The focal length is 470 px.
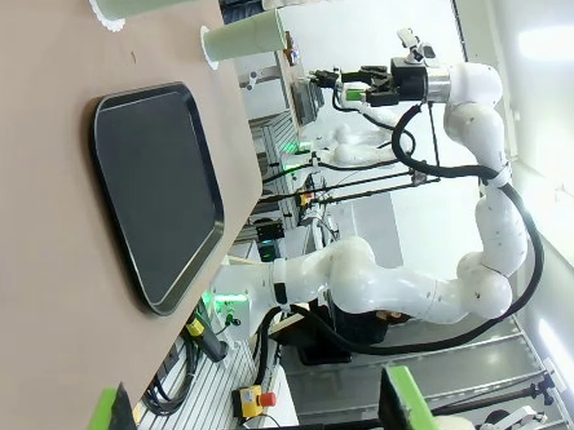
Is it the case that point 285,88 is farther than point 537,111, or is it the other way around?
point 537,111

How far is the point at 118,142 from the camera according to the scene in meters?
0.500

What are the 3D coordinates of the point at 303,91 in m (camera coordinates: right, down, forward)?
(0.096, -0.706, 2.610)

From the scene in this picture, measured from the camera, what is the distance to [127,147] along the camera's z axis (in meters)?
0.520

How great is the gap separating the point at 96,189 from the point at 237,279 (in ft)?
2.201

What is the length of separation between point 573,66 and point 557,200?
1061mm

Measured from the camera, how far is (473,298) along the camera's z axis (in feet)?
3.338

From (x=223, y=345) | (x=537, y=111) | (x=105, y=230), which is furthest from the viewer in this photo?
(x=537, y=111)

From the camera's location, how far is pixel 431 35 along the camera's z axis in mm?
3412

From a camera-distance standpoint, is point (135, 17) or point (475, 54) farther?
point (475, 54)

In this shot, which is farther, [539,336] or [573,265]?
[539,336]

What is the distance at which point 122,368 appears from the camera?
17.15 inches

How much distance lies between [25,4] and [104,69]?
0.474ft

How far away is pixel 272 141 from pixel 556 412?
114.19 inches

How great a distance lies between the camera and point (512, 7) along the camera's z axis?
10.486 ft

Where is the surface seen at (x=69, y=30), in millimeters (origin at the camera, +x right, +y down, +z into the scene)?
(-225, -194, 426)

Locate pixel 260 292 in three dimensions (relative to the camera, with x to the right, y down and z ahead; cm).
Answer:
(-6.1, 18.0, 107.6)

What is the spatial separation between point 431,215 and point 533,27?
171.8 cm

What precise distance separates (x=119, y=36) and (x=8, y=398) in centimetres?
44.4

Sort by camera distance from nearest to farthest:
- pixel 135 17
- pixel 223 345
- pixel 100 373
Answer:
1. pixel 100 373
2. pixel 135 17
3. pixel 223 345

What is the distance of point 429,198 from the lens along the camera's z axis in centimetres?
366.3

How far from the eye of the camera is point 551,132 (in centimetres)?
311.0

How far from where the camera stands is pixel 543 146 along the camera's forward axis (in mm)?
3294
